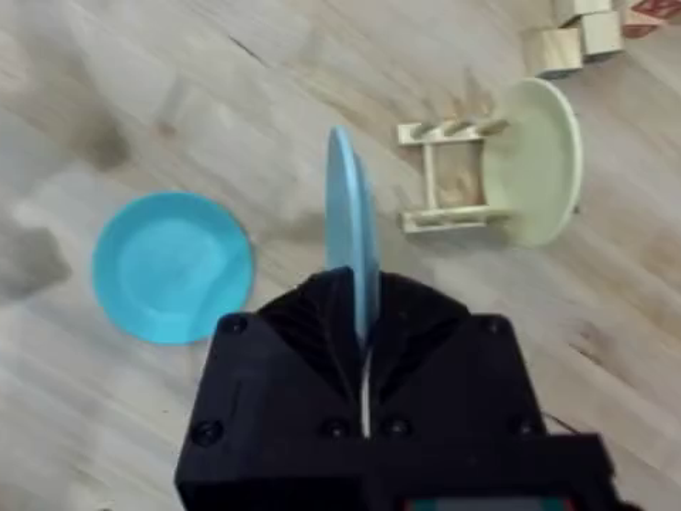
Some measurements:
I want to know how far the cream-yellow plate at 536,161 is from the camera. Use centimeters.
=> 33.7
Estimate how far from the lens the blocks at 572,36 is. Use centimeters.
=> 38.3
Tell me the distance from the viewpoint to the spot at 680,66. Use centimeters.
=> 42.3
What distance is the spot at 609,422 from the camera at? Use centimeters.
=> 44.0
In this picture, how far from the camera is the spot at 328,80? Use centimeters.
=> 39.8
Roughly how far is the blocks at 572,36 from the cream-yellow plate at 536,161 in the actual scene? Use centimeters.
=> 12.2
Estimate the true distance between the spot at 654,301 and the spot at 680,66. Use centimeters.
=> 20.0
